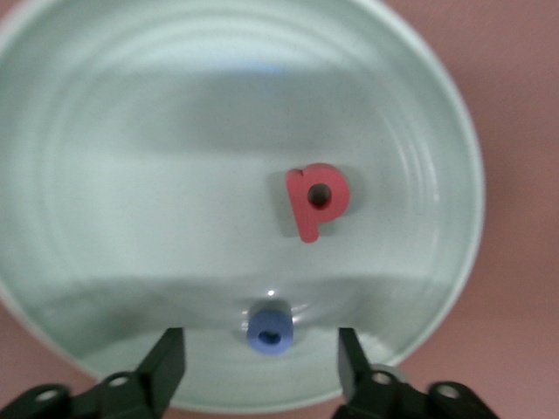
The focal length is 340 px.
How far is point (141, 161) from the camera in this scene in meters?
0.139

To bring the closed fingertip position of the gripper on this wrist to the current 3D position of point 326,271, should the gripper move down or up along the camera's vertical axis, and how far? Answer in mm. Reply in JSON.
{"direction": "up", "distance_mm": 35}

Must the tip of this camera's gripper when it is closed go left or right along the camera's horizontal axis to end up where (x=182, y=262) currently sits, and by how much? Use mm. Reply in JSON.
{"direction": "left", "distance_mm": 37}

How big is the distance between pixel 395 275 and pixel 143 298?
122mm

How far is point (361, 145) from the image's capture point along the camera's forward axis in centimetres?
13.7

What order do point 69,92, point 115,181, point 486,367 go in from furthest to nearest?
point 486,367, point 115,181, point 69,92

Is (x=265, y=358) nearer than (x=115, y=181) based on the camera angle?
No

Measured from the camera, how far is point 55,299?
15.0 centimetres

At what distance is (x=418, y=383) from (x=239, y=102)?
0.641ft

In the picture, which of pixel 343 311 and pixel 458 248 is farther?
pixel 343 311

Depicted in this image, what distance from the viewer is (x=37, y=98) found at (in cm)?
11.7

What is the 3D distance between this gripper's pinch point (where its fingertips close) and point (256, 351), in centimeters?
1.8

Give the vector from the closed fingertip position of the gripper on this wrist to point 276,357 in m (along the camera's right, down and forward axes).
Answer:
(0.007, 0.014, 0.015)

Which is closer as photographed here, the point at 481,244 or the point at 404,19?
the point at 404,19

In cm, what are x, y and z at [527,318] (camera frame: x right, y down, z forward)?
(13.7, 5.8, 18.6)

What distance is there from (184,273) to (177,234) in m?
0.021

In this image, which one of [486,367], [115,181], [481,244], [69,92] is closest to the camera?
[69,92]

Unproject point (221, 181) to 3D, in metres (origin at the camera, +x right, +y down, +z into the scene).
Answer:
(-0.026, -0.014, 0.144)

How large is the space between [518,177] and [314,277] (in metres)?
0.102

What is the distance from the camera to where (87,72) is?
0.387 feet

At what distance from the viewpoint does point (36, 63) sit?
109 mm

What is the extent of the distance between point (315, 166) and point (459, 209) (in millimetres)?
59

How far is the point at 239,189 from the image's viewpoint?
145 millimetres

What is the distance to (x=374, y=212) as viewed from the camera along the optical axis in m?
0.149

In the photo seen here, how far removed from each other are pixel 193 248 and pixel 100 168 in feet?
0.171

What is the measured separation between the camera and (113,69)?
12.0 centimetres

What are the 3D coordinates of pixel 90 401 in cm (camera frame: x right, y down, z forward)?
(-6.1, 6.0, 10.6)
